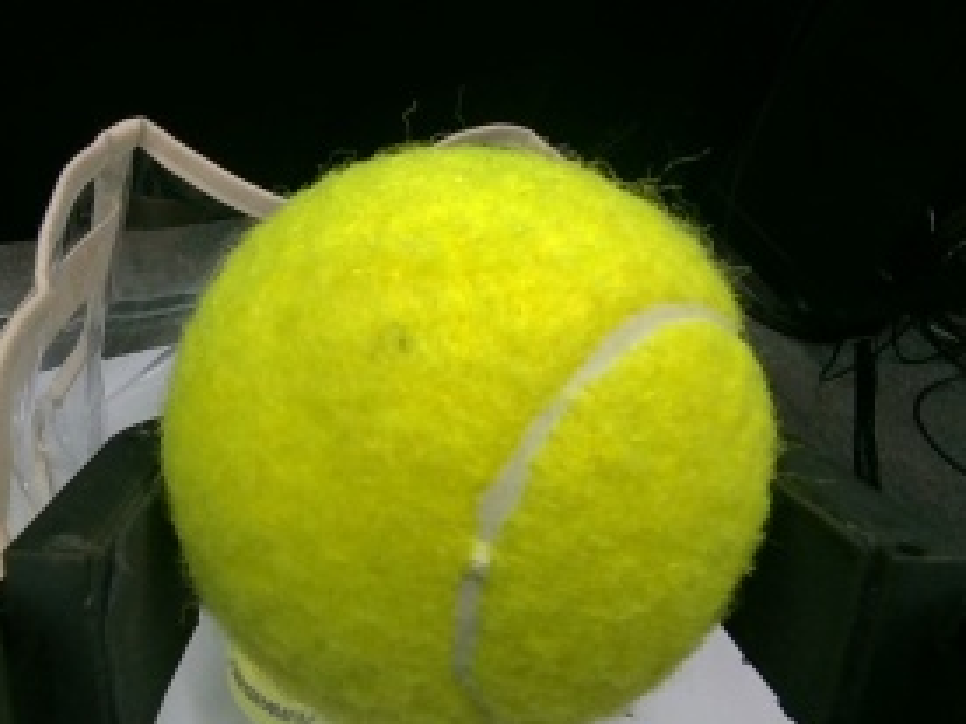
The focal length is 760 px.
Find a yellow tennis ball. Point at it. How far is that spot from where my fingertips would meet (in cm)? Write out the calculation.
Where the fingertips would meet: at (443, 463), depth ≈ 11.2 cm
Yellow tennis ball: at (467, 435), depth ≈ 4.9 cm
Forward = object depth − fingertip depth = 4.9 − 11.2 = -6.3 cm
Right of the fingertips ≈ -0.3 cm
Down from the fingertips ≈ -0.5 cm
Total distance = √(forward² + right² + down²) = √((-6.3)² + (-0.3)² + (-0.5)²) = 6.3 cm
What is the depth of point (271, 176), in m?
1.346
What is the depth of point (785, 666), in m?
0.078
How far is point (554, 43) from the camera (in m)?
1.314
